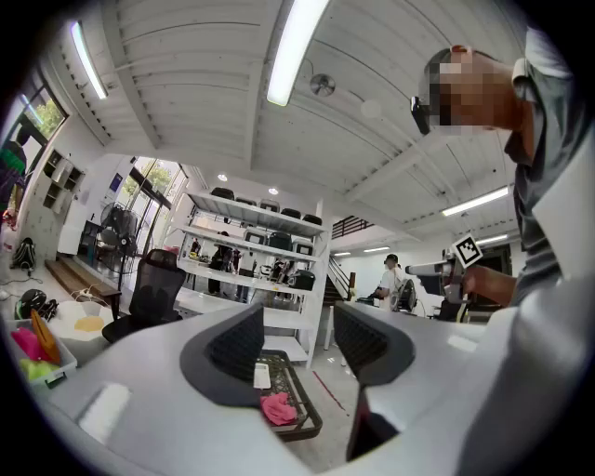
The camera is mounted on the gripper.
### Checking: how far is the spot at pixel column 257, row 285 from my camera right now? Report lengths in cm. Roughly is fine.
141

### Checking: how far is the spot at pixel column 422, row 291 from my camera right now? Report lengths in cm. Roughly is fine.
321

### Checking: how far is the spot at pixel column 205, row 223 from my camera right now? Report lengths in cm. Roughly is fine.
641

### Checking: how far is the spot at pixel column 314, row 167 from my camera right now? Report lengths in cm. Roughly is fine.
215

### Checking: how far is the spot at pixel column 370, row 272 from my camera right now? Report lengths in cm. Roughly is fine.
520

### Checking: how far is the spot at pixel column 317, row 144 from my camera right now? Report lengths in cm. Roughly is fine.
169

